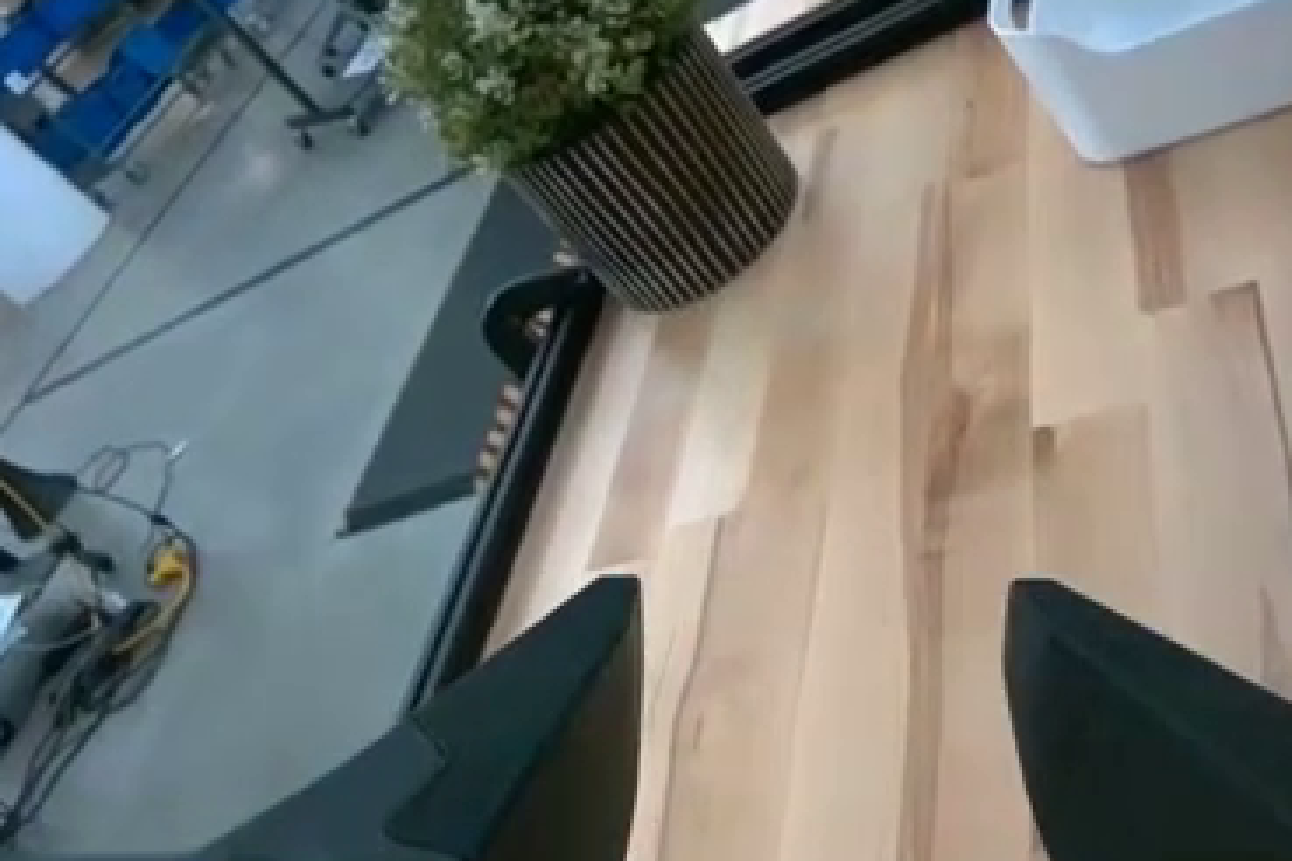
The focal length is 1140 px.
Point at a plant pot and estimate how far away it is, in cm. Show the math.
Position in the image: (663, 194)
Edges: (581, 257), (762, 118)
Apparent size = √((762 − 581)² + (257 − 118)²) = 228 px
Real size ≈ 12.5 cm
Depth = focal length × real size / apparent size = 1140 × 12.5 / 228 = 62.5 cm
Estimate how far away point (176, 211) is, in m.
5.185
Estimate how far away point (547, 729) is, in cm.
7.2
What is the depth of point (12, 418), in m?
4.796
